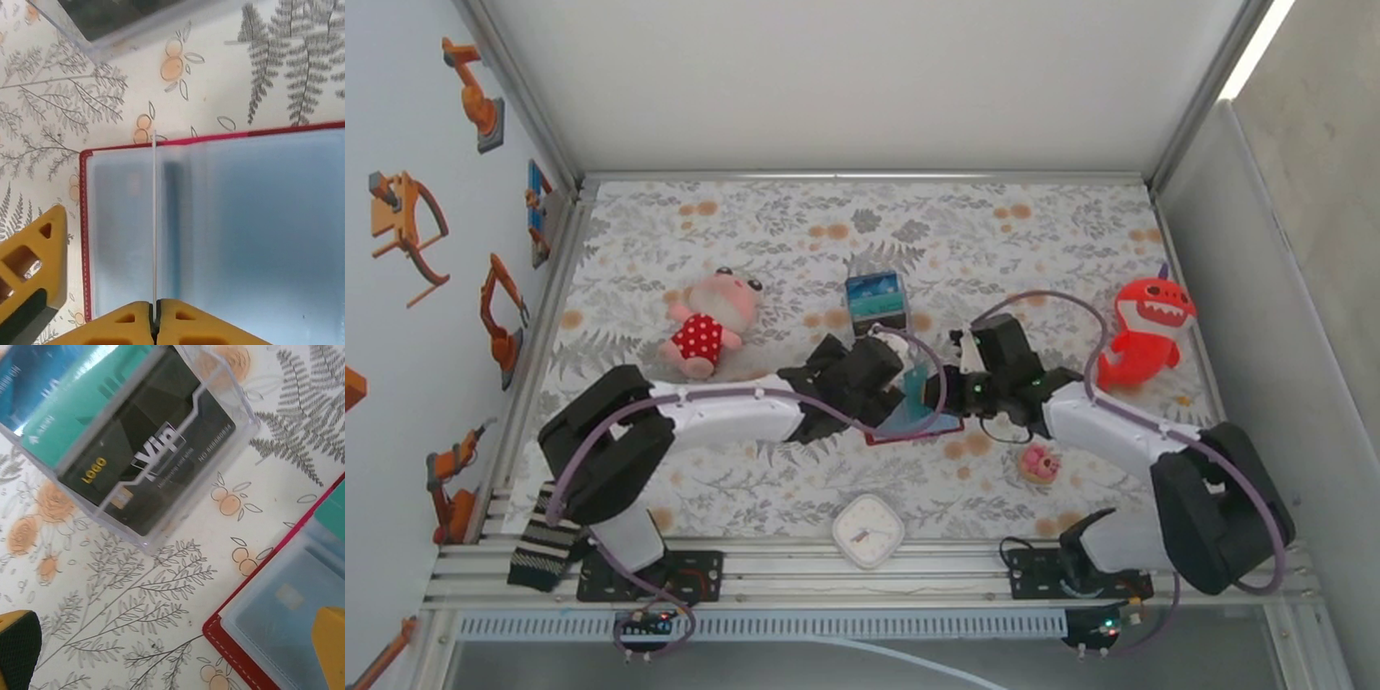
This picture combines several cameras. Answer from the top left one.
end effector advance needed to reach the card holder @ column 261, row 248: 4 centimetres
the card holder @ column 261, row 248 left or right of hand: right
